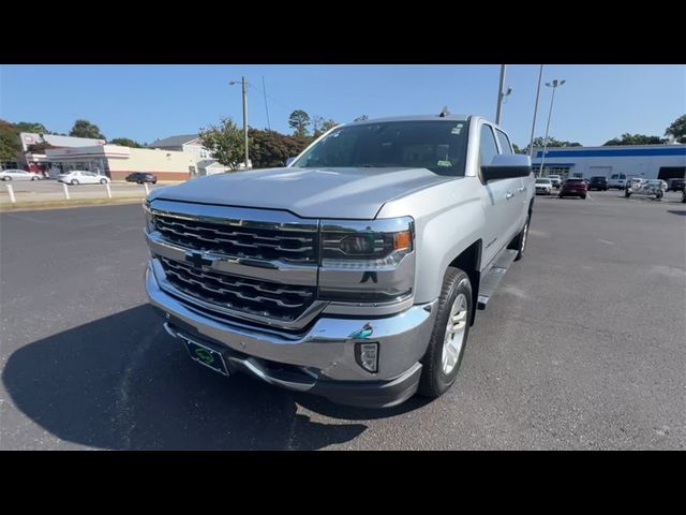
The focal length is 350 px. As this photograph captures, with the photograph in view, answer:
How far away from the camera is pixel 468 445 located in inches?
80.6

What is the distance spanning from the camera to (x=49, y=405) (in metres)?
2.37

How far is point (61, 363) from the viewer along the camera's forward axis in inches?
113

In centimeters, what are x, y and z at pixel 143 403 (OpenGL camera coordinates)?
(-138, -101, -239)

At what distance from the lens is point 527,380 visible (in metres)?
2.68

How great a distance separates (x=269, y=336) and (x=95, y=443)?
4.31 ft

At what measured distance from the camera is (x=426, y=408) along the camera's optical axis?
2367 millimetres

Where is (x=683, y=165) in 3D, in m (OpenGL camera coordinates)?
(47.70, 12.85, -48.41)

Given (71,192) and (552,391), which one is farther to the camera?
(71,192)

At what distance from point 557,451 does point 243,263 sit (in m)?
2.08

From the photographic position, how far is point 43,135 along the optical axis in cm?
7131

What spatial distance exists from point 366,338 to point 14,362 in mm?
3174

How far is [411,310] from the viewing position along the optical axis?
1716 mm

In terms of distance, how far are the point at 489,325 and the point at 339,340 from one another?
2.56m

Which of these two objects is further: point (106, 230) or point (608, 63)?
point (106, 230)

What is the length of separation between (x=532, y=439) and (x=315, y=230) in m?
1.83

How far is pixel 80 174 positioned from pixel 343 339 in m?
50.6

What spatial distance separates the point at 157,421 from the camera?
2221 millimetres

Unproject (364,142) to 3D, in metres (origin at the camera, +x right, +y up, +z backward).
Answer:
(0.21, 1.11, -3.33)

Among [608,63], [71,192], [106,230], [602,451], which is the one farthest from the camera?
[71,192]

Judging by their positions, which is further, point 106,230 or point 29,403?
point 106,230

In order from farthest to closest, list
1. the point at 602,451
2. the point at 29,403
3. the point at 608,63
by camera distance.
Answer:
1. the point at 608,63
2. the point at 29,403
3. the point at 602,451

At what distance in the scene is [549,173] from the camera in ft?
188
